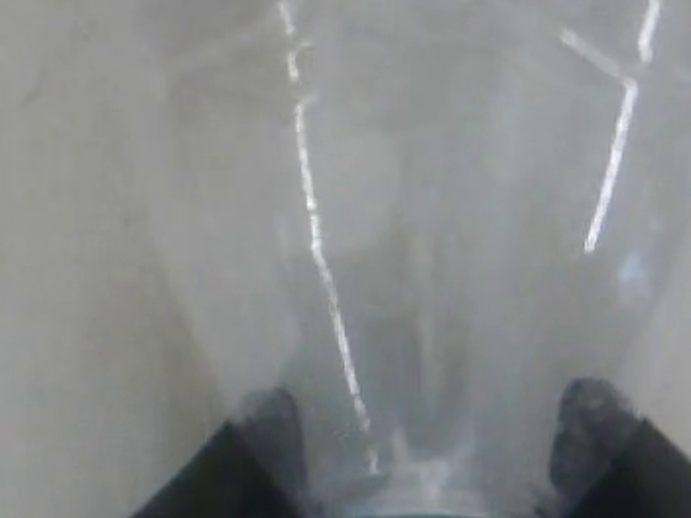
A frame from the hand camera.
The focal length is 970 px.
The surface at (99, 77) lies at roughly 5 inches from the camera.
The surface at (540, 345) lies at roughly 5 inches from the camera.
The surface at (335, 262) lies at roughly 5 inches from the camera.
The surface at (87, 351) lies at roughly 5 inches from the camera.
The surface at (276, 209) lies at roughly 5 inches from the camera.
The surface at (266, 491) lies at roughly 4 inches from the camera.
